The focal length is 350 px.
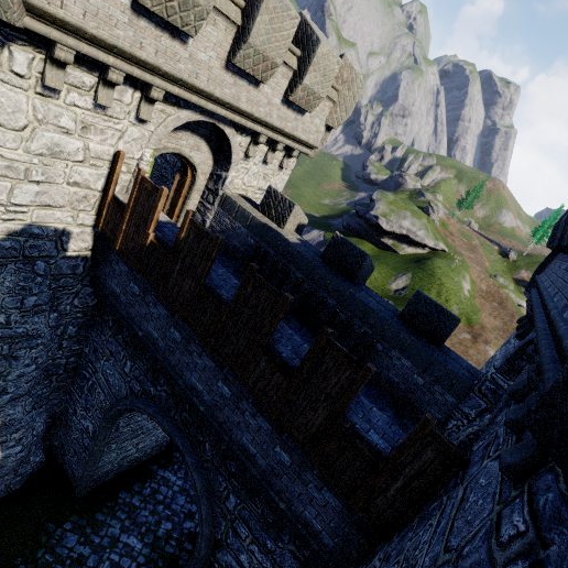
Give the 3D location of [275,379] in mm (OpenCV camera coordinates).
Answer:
(-135, 1800, 6659)

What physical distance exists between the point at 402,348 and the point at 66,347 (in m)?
10.5

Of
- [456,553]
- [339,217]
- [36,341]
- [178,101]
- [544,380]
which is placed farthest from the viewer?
[339,217]

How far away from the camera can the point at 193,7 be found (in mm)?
7367

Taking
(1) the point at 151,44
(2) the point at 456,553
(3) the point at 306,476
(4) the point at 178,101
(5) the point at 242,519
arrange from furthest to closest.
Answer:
(4) the point at 178,101, (5) the point at 242,519, (1) the point at 151,44, (3) the point at 306,476, (2) the point at 456,553

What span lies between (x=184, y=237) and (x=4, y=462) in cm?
1048

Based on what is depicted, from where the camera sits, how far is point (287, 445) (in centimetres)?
692

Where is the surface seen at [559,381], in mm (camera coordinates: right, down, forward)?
(1725, 609, 2106)

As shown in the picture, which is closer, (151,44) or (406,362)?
(151,44)

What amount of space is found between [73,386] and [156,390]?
485cm

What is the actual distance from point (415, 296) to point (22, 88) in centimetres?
984

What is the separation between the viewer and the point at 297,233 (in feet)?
40.0

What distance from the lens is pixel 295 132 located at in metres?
12.5

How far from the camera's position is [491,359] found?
10207 mm

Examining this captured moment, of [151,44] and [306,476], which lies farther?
[151,44]

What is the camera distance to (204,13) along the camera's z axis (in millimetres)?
7581

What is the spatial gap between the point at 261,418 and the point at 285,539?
298 cm

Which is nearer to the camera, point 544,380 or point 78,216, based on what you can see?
point 544,380

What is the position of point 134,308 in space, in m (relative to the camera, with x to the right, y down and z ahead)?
(-3.90, 0.66, 9.52)

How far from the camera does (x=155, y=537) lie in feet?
43.7

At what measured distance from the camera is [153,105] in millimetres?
8877

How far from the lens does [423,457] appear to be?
5.16 meters

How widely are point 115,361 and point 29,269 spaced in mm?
3570
